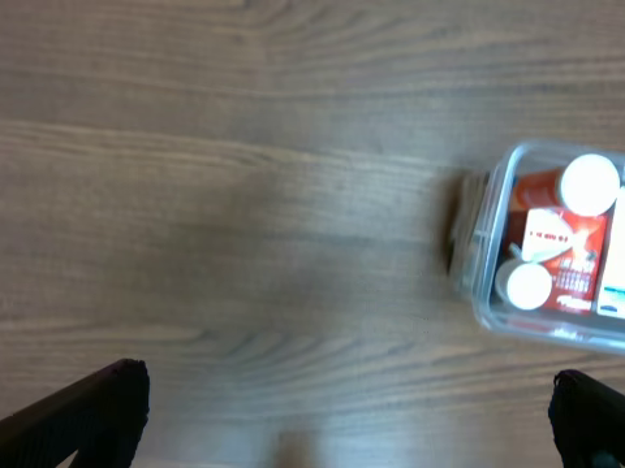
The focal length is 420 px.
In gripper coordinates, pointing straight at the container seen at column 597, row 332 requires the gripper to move down.
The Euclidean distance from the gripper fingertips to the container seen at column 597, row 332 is 11.5 in.
